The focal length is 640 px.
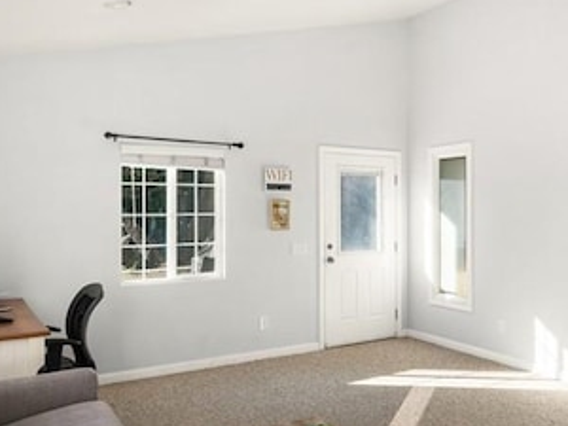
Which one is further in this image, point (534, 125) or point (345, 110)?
point (345, 110)

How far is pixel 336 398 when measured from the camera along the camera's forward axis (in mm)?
4793

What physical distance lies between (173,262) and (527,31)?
12.1 feet

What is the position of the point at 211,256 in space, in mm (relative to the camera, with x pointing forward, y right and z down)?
(5981, -628, 394)

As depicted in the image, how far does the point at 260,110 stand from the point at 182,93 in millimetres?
733

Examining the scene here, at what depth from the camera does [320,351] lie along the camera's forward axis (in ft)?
20.8

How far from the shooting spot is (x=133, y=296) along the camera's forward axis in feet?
18.5

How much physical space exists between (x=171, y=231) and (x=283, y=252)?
3.48 ft

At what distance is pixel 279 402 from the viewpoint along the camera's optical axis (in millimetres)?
4772

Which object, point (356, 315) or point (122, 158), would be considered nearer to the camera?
point (122, 158)

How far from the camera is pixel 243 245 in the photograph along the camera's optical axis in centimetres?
603

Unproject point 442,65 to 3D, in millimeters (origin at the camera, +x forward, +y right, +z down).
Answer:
(6325, 1606, -1504)

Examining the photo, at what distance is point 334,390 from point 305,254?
1679 millimetres

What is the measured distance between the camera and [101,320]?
5543mm

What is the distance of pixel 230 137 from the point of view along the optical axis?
597 cm

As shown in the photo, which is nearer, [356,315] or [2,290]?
[2,290]

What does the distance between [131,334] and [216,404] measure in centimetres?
120

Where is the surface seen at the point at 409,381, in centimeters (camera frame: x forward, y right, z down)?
(514, 104, 139)

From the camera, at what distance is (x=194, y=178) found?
5.91 metres

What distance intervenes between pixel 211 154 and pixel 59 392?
2946 mm

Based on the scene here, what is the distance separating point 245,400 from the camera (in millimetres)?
4842
